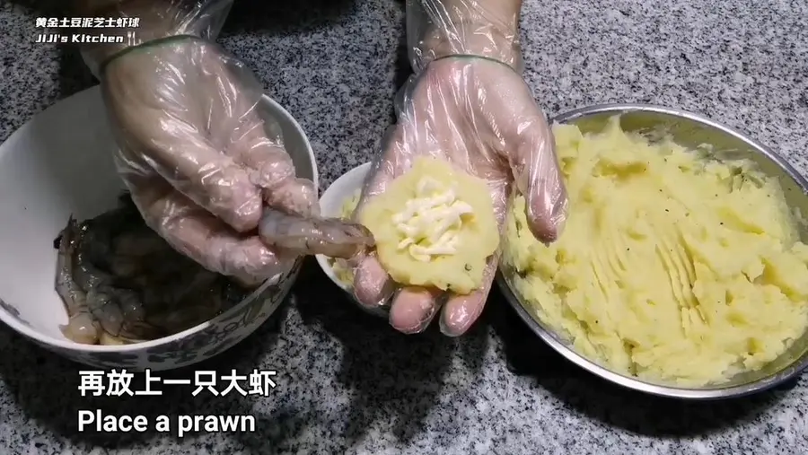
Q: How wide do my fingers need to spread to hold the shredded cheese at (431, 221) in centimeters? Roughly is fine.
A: 5
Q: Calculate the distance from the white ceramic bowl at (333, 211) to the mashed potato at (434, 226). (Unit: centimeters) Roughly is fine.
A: 12
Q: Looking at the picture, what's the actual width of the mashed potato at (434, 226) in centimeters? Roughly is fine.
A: 8
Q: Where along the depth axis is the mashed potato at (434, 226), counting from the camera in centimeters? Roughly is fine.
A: 66
